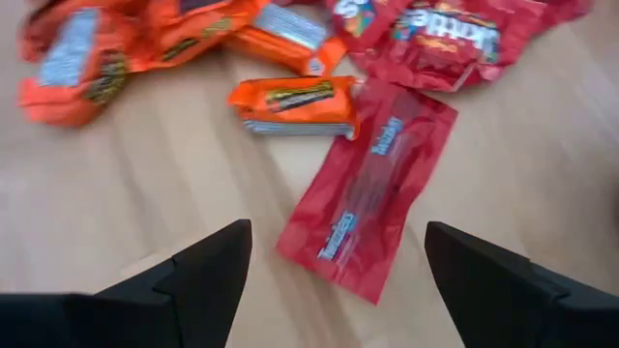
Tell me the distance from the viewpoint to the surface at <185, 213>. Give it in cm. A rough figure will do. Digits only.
16
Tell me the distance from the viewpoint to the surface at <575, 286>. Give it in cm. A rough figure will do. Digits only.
6
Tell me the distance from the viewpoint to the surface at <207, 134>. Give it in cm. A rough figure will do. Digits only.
17
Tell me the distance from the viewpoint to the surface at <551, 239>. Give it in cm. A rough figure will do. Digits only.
16
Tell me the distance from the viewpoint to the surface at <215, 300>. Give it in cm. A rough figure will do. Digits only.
8
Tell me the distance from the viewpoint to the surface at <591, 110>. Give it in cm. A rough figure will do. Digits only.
17
